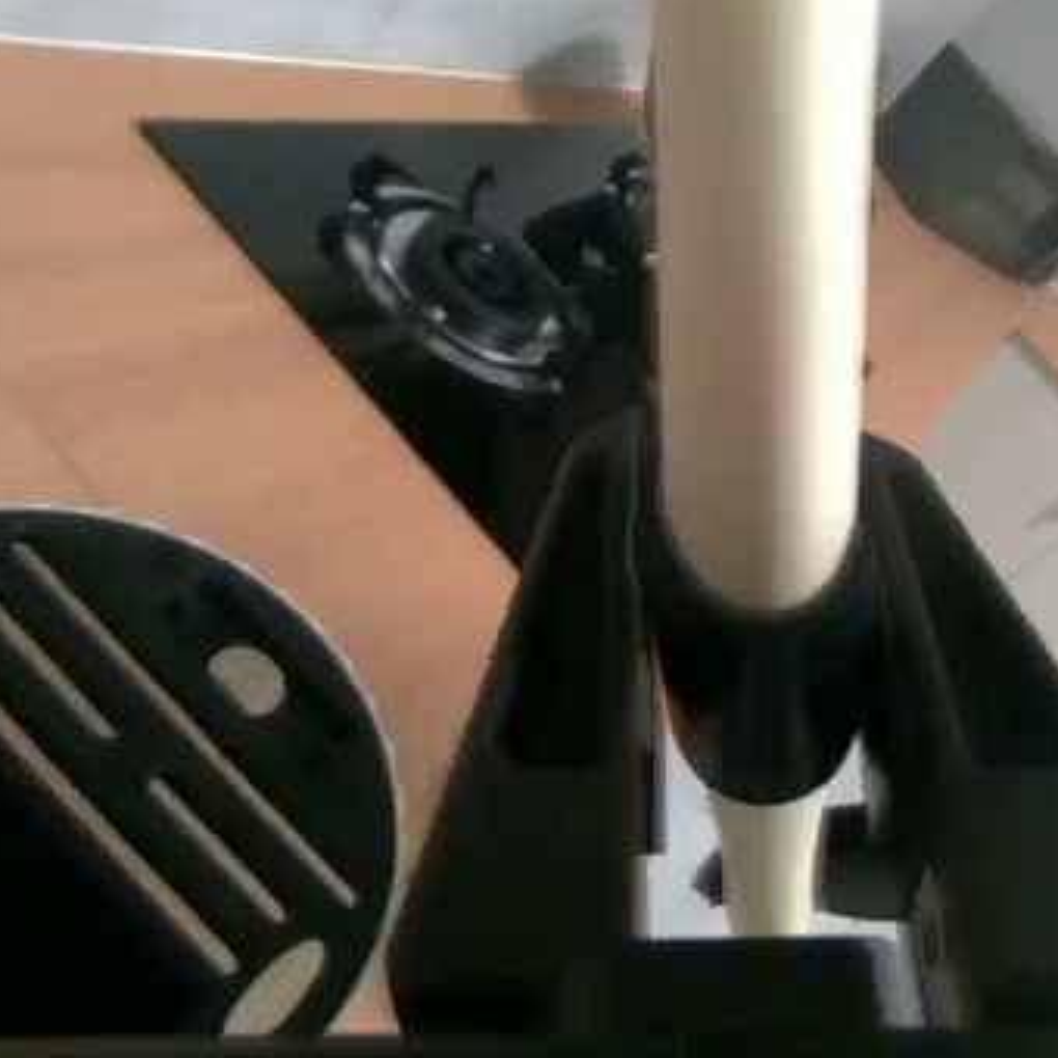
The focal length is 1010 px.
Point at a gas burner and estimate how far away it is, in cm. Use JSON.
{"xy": [455, 278], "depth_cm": 65.6}
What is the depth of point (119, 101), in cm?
60.2
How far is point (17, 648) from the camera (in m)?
0.212
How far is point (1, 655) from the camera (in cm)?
20.9
